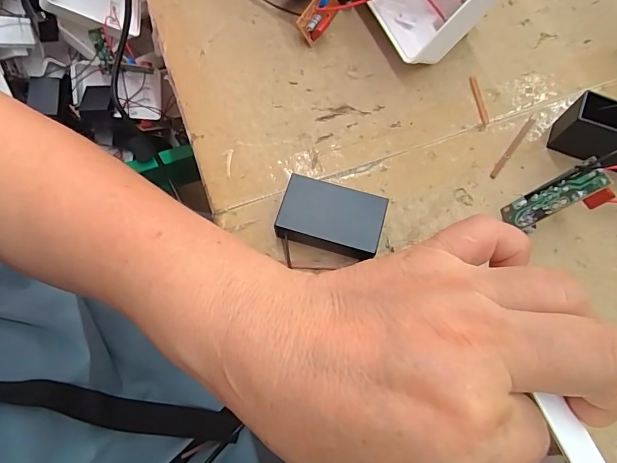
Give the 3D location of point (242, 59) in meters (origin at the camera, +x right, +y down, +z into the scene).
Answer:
(-0.038, -0.101, 0.234)

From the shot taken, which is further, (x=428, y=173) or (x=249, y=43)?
(x=249, y=43)

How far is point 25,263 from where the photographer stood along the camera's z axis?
0.609 feet

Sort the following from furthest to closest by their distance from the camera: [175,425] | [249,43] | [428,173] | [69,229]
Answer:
1. [175,425]
2. [249,43]
3. [428,173]
4. [69,229]

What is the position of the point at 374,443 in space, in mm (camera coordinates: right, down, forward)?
(18, 57, 107)

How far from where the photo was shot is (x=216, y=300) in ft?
0.45

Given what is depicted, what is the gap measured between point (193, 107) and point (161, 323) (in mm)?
133

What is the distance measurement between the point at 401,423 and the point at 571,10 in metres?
0.27

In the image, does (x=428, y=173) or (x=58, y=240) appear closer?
(x=58, y=240)

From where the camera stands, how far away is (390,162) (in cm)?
21.4

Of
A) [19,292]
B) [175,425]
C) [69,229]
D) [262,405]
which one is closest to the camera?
[262,405]

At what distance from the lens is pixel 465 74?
0.23 m

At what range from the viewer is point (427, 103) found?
22.5 centimetres

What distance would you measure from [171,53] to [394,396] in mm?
224

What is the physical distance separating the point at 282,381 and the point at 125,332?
11.00 inches

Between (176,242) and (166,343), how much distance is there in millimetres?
37

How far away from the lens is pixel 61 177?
0.17 meters

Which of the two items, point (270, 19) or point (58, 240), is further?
point (270, 19)

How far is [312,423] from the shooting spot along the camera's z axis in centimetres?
11.5

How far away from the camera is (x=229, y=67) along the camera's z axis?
23.2 cm

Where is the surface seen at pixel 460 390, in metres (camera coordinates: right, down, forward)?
(0.039, 0.041, 0.102)

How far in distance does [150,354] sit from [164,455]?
0.277 feet

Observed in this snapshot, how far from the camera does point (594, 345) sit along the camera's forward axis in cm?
11.0
